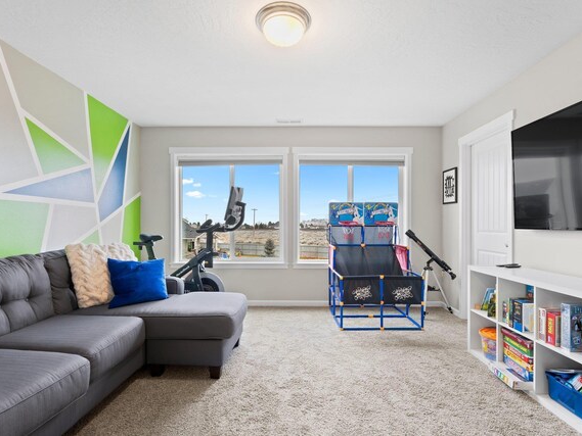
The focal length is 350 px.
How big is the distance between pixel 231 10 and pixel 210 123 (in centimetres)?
253

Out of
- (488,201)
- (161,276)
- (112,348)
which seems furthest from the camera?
(488,201)

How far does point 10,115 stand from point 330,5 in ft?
7.85

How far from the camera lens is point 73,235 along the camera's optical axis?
3.31 metres

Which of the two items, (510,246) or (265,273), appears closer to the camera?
(510,246)

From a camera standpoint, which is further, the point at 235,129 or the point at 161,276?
the point at 235,129

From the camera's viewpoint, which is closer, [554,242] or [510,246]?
[554,242]

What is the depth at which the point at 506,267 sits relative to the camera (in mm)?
2887

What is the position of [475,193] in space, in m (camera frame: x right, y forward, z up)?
(2.09, 4.00, 0.28)

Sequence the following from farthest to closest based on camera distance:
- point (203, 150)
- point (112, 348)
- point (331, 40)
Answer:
1. point (203, 150)
2. point (331, 40)
3. point (112, 348)

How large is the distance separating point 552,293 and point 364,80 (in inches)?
87.4

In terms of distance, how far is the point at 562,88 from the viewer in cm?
258

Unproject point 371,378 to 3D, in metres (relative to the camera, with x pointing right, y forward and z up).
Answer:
(0.58, 2.54, -1.16)

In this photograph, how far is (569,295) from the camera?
2.06 m

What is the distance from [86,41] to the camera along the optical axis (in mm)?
2520

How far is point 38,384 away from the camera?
147 cm

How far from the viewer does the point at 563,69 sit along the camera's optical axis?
257 cm

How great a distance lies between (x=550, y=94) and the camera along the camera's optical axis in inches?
106

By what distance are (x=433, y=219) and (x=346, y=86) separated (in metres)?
2.36

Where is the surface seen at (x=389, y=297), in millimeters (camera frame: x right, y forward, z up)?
(1005, 3607, -817)

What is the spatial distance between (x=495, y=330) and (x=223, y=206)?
3497mm

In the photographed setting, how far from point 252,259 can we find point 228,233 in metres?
0.49

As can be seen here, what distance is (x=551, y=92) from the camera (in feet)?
8.80
